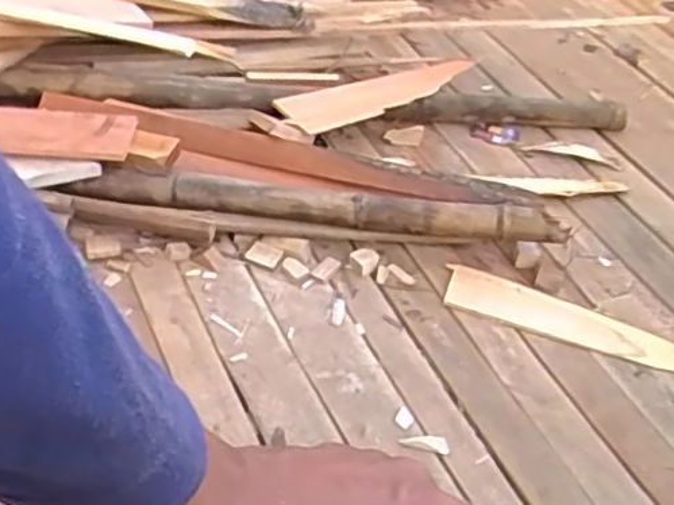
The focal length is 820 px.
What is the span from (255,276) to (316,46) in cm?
70.0

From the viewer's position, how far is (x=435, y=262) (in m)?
1.59

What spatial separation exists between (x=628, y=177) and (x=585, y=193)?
0.16 metres

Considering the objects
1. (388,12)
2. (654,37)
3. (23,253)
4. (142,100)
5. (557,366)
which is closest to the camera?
(23,253)

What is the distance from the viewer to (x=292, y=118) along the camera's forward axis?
172.7 cm

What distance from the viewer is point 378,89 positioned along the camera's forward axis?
187.2 cm

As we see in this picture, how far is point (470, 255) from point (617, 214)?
39.8 cm

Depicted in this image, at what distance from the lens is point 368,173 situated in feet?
5.34

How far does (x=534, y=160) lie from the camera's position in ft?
6.26

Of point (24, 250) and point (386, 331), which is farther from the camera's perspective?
point (386, 331)

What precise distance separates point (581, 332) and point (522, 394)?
0.20 metres

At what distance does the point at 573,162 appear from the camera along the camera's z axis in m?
1.87

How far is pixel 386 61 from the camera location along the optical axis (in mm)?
2029

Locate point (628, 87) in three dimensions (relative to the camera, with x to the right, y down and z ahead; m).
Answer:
(0.793, -0.450, 2.221)

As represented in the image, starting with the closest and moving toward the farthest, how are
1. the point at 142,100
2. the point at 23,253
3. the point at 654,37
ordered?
1. the point at 23,253
2. the point at 142,100
3. the point at 654,37

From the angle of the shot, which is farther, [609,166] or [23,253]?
[609,166]

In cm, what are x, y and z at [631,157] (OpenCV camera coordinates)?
(70.3, -22.7, 195.1)

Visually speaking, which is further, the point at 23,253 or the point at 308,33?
the point at 308,33

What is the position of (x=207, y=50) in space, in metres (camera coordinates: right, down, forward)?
(-0.295, -0.460, 1.872)

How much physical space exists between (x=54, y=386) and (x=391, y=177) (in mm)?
1441

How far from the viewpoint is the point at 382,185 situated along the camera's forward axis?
1.62m

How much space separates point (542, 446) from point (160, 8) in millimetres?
1250

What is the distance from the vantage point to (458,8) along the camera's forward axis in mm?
2441
